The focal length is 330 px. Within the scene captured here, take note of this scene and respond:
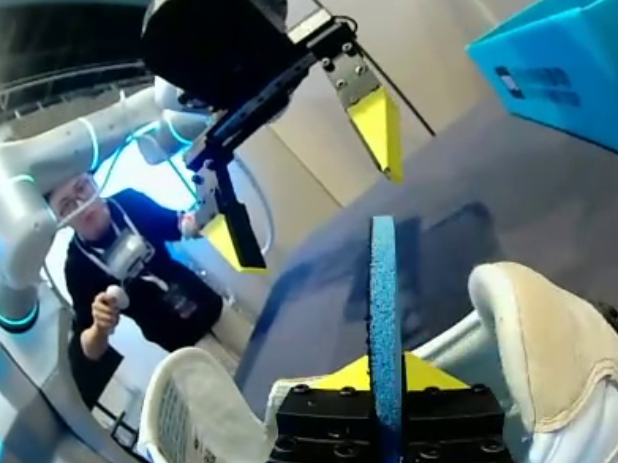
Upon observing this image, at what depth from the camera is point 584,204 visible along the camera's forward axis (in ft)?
0.67

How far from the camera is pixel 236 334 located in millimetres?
1167

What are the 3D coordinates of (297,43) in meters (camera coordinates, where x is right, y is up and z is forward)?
(-0.012, 0.105, 0.168)

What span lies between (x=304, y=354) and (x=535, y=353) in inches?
14.97

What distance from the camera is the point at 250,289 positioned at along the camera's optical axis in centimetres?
231.2

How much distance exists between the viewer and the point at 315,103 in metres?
1.65

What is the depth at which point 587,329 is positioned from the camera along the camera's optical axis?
0.06 m

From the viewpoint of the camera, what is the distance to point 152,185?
189.2 centimetres

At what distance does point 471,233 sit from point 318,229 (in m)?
0.61

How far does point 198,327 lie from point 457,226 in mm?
1143

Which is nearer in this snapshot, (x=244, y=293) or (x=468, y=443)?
(x=468, y=443)

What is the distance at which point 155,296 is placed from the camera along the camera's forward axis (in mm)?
1193

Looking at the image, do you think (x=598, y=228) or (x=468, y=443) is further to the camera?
(x=598, y=228)

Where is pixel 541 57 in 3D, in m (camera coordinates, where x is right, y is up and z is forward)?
(0.214, 0.175, 0.233)

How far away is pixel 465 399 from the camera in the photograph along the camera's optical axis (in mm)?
73

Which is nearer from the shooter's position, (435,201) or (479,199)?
(479,199)

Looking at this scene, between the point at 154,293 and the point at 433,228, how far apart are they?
3.725 feet
